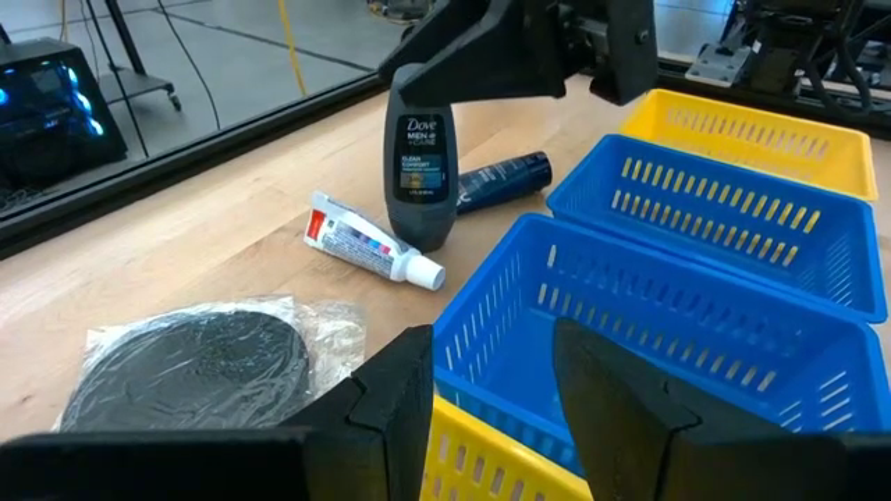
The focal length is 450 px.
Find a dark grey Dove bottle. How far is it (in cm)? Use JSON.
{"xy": [421, 166], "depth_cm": 25.8}
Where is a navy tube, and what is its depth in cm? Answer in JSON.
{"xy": [501, 178], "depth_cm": 33.4}
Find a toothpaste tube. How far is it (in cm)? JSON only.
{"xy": [373, 247], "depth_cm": 27.0}
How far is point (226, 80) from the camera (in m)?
3.032
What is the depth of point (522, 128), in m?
0.457
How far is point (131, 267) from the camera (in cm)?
28.4
